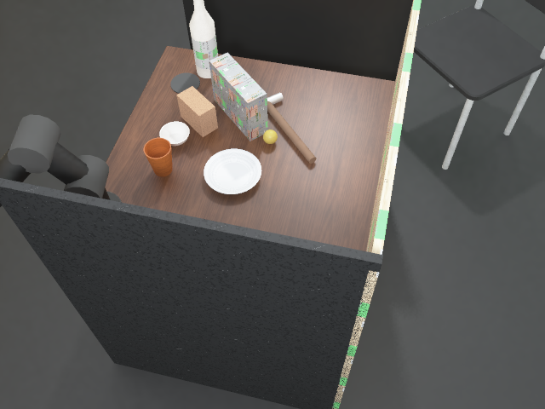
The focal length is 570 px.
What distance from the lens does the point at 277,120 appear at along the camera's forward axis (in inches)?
68.11

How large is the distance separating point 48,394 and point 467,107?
1.893 metres

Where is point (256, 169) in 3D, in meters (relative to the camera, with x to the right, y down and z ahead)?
(-0.045, -0.101, 1.627)

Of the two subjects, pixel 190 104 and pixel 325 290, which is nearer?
pixel 325 290

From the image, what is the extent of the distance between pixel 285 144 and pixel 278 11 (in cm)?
57.9

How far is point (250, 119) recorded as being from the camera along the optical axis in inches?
64.42

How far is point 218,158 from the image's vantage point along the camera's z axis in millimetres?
1653

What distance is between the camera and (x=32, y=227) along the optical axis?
1296mm

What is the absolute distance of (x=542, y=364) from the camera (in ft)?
6.720

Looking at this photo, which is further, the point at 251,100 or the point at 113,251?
the point at 251,100

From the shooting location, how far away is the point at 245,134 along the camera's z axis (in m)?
1.712

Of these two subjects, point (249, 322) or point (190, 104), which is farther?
point (190, 104)

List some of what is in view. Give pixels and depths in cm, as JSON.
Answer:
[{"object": "box", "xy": [239, 96], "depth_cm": 160.4}]

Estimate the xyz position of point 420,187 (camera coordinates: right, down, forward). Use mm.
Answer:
(651, -77, 2505)

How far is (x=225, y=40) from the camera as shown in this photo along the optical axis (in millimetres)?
2160

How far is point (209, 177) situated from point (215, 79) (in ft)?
1.021

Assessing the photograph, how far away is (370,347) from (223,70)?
113.3 cm

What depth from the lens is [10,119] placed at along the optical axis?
2770 mm
